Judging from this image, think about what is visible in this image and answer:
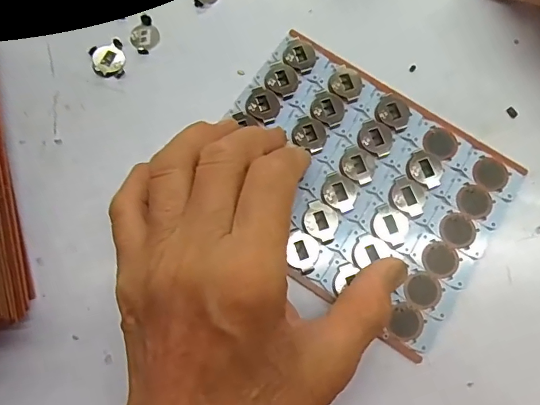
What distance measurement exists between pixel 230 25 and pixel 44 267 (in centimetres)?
16.6

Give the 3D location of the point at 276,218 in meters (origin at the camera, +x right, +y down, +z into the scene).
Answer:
(0.002, 0.006, 0.174)

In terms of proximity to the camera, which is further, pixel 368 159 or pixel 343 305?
pixel 368 159

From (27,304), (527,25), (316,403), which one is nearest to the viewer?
(316,403)

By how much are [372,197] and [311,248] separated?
0.139 ft

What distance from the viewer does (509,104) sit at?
9.79 inches

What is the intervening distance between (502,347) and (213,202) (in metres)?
0.157

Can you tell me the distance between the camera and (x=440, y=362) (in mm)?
213

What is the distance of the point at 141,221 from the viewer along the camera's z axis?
0.197 metres

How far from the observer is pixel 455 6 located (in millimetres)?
264

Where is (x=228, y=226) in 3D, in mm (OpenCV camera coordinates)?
(-16, 10, 174)

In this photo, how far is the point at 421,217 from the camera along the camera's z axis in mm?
230

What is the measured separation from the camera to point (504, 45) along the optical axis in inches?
10.18

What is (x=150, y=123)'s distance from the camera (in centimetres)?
23.9

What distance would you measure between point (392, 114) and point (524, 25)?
103mm

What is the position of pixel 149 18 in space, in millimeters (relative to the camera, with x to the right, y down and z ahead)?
(-69, -105, 255)

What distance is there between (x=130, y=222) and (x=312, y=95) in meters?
0.119

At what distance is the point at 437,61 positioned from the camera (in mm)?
254

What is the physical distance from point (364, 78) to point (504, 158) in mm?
86

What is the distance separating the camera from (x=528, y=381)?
0.213 m

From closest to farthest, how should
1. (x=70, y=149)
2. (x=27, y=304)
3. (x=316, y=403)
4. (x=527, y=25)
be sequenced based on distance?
1. (x=316, y=403)
2. (x=27, y=304)
3. (x=70, y=149)
4. (x=527, y=25)

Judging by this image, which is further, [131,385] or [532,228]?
[532,228]

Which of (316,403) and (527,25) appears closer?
(316,403)
